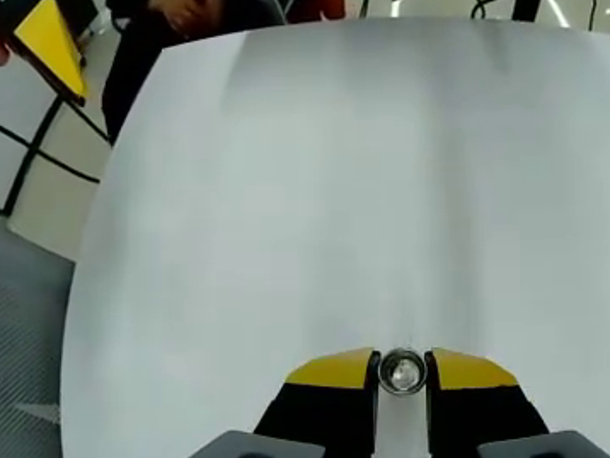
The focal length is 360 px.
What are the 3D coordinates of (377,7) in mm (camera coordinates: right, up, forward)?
(319, 1134, 1574)

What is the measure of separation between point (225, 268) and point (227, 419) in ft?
0.30

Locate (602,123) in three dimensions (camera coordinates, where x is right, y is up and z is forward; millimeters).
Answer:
(225, 80, 199)

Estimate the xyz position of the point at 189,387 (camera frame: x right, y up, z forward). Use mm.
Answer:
(-73, -93, 194)

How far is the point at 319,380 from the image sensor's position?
0.296 feet

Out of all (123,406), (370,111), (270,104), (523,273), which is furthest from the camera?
(270,104)

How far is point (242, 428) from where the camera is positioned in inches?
7.01

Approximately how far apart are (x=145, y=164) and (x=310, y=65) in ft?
0.53

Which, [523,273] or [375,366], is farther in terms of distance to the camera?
[523,273]

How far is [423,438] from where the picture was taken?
0.15 metres

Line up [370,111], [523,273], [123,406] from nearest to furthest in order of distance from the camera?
1. [523,273]
2. [123,406]
3. [370,111]

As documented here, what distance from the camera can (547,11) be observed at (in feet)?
4.50

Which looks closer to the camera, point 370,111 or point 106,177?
point 370,111

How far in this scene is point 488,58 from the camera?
0.25m

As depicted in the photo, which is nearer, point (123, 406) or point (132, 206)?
point (123, 406)

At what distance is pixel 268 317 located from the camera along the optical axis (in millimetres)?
201

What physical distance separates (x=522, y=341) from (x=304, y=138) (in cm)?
19.1

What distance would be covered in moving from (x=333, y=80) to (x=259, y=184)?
104 mm

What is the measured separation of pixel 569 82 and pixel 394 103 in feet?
0.51

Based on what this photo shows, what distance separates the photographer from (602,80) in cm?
21.4

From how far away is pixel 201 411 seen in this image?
0.19 m

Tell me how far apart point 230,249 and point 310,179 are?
68 mm

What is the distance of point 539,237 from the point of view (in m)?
0.18
